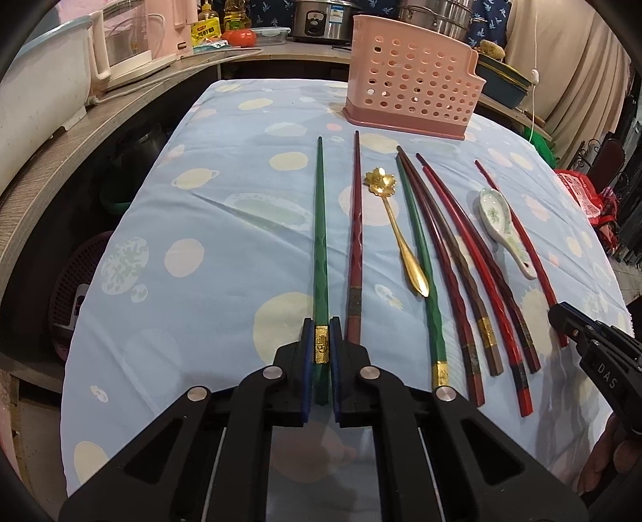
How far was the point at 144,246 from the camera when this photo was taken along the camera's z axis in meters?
0.150

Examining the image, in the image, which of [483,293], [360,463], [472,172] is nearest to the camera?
[360,463]

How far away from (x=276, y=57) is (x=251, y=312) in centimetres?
64.8

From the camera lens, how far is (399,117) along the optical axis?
0.267m

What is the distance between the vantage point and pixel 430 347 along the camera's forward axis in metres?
0.127

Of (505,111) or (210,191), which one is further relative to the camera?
(505,111)

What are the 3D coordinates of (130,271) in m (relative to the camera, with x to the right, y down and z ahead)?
(-0.136, 0.008, 0.137)

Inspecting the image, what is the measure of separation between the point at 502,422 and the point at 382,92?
34.1 cm

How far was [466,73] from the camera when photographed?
20.5cm

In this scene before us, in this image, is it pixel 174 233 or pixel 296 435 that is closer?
pixel 296 435

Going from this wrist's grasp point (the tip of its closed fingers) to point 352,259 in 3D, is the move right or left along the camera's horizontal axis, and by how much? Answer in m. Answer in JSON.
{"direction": "right", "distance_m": 0.020}

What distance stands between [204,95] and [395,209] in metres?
0.395

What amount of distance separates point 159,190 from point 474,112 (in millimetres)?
919

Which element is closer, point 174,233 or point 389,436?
point 389,436

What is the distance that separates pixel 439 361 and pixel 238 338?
0.361ft

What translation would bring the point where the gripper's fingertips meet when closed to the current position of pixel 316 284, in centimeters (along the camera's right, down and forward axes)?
(-0.2, -2.1, 1.2)

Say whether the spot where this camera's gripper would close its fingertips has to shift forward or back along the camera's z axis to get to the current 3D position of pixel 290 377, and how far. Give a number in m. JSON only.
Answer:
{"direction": "back", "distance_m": 0.054}

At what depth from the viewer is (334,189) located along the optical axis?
195 mm

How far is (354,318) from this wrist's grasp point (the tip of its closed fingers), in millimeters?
19

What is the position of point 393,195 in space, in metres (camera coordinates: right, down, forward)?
(0.061, -0.055, 0.198)

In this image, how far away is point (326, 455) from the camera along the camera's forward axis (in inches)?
3.59

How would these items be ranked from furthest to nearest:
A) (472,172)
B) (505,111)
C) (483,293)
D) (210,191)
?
(505,111)
(472,172)
(210,191)
(483,293)

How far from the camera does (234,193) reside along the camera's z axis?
18.5 centimetres

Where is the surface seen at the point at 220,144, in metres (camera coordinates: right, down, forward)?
(-0.109, -0.126, 0.231)

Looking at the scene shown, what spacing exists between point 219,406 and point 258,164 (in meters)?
0.200

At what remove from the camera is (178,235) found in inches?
6.20

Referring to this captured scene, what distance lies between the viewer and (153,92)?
224 millimetres
